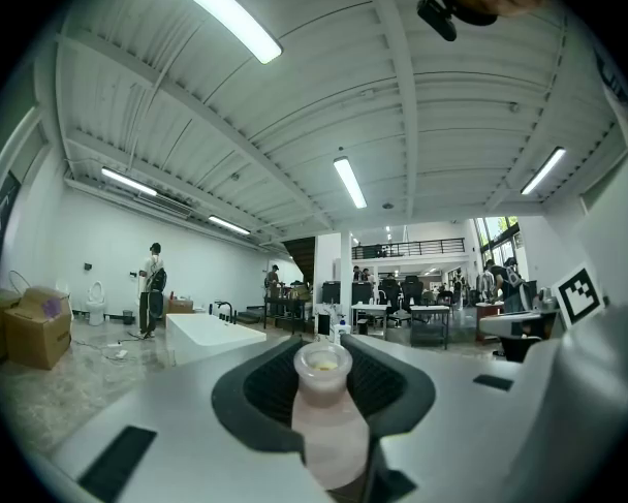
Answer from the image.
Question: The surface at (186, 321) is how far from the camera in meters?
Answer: 1.67

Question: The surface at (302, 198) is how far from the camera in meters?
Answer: 2.97

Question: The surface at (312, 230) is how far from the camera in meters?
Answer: 4.48

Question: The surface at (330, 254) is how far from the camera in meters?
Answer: 5.27

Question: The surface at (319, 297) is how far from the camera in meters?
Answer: 4.40

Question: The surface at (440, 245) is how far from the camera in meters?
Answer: 6.49

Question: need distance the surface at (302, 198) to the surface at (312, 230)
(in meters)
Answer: 1.58

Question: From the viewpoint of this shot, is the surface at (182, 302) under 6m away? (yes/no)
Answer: Yes.

